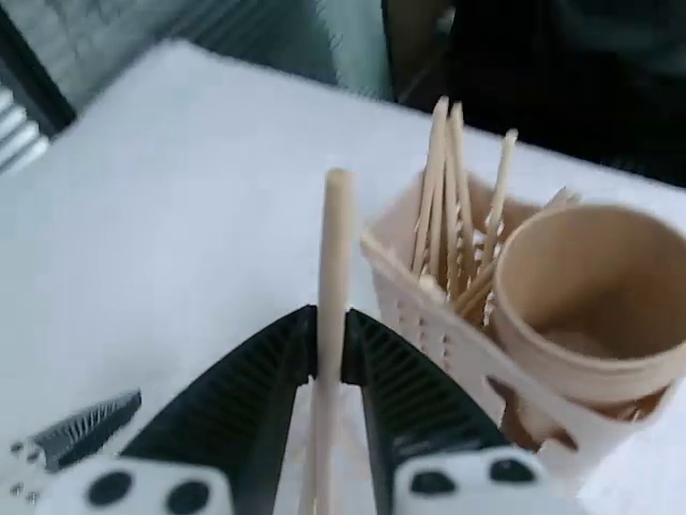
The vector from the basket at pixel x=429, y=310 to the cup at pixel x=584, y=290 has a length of 3.0 inches.
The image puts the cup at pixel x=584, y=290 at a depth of 9.2 inches.
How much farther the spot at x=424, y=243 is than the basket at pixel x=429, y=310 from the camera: 1.6 inches.
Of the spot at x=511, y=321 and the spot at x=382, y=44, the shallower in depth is the spot at x=511, y=321.
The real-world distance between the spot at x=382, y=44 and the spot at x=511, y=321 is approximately 41.6 inches.
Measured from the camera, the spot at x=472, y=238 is 11.4 inches away.
